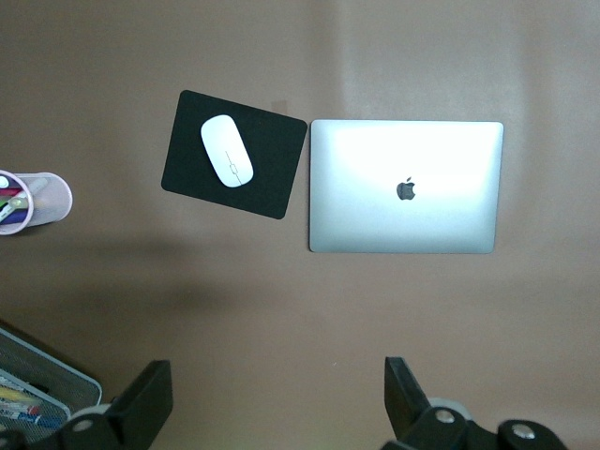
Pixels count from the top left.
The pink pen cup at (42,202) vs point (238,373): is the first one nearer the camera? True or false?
true

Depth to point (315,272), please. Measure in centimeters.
61.0 centimeters

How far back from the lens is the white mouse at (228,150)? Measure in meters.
0.564 meters

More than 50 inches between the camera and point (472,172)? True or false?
false

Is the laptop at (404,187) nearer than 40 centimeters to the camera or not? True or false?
false

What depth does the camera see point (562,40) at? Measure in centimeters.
55.3 centimeters

